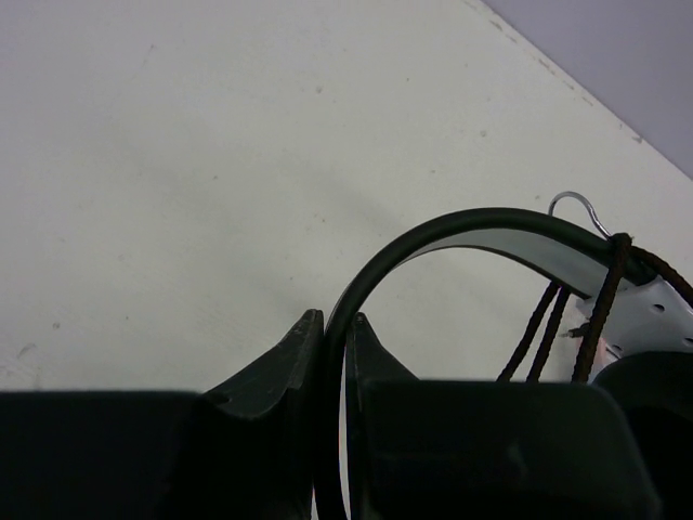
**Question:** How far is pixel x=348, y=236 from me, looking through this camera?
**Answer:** Close to 37 cm.

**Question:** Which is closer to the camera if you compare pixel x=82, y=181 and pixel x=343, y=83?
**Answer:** Pixel x=82, y=181 is the nearer one.

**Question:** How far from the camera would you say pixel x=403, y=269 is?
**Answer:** It's 38 cm away.

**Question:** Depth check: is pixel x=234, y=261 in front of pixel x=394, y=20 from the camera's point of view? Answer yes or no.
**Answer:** yes

